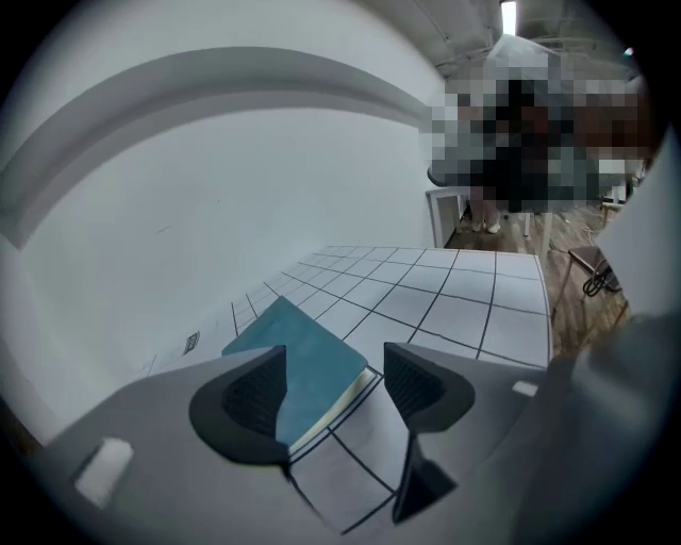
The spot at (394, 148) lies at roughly 82.9 centimetres from the camera.
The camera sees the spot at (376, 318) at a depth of 20.3 centimetres.
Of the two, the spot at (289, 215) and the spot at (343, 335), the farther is the spot at (289, 215).
